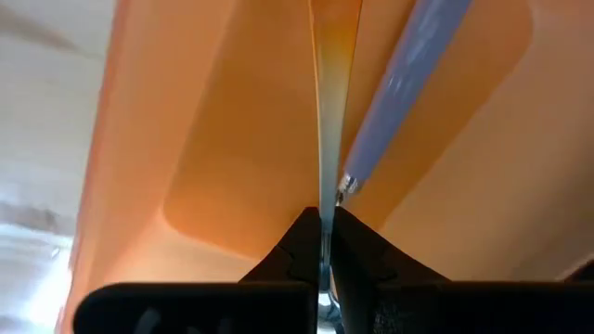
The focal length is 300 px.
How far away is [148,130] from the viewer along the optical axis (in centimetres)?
12.7

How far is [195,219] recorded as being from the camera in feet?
0.502

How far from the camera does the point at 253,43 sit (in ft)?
0.358

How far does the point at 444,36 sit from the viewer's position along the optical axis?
10.8 cm

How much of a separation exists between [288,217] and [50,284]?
0.153 meters

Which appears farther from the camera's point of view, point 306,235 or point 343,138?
point 343,138

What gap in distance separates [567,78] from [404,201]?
8.0cm

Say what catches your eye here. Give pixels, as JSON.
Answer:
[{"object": "orange-handled spoon", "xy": [327, 139]}]

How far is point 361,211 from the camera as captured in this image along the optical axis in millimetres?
151

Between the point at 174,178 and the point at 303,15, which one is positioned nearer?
the point at 303,15

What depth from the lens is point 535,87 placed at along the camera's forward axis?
117 millimetres

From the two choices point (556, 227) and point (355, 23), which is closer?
point (355, 23)

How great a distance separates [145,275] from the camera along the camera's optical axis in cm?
17.5

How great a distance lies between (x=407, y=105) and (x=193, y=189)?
10.3 cm

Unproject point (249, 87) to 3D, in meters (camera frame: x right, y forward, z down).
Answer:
(-0.020, 0.118, -0.032)

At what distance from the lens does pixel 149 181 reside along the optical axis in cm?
14.0

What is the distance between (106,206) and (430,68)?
0.526 feet

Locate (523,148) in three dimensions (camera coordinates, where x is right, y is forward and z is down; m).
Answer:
(0.100, 0.132, -0.009)
